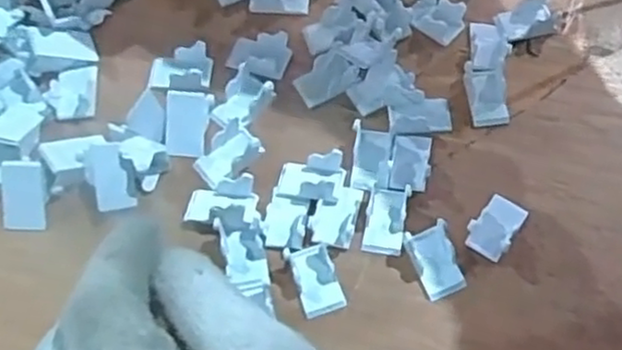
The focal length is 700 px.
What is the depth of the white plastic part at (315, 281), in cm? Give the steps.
Edges: (305, 248), (327, 313)
True span ≈ 3.0 cm
Apparent span = sqrt((327 - 305)^2 + (313 - 248)^2) = 69 px
Depth = focal length * true span / apparent span = 700 * 3.0 / 69 = 30.4 cm
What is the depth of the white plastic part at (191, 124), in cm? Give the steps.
Edges: (188, 91), (188, 157)
True span ≈ 3.1 cm
Apparent span = 157 - 91 = 66 px
Depth = focal length * true span / apparent span = 700 * 3.1 / 66 = 32.9 cm
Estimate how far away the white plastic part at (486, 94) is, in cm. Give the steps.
Edges: (469, 61), (477, 127)
True span ≈ 3.3 cm
Apparent span = sqrt((477 - 469)^2 + (127 - 61)^2) = 66 px
Depth = focal length * true span / apparent span = 700 * 3.3 / 66 = 35.0 cm
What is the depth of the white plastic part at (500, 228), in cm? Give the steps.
Edges: (510, 200), (477, 253)
True span ≈ 2.8 cm
Apparent span = sqrt((510 - 477)^2 + (253 - 200)^2) = 62 px
Depth = focal length * true span / apparent span = 700 * 2.8 / 62 = 31.6 cm
